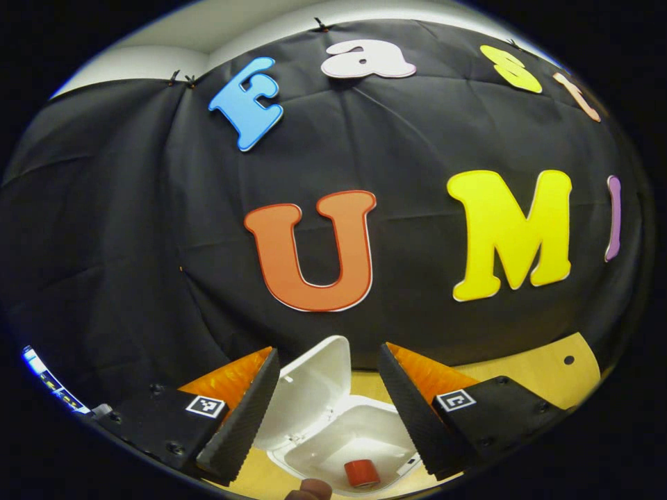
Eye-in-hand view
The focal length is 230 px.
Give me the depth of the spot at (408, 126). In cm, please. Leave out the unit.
36.8
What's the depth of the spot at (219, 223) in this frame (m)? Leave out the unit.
0.525
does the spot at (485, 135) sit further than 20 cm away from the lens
Yes
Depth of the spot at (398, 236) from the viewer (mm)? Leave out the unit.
420
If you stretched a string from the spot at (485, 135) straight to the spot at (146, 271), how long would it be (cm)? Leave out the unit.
90.7
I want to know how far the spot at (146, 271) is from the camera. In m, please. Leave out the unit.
0.448
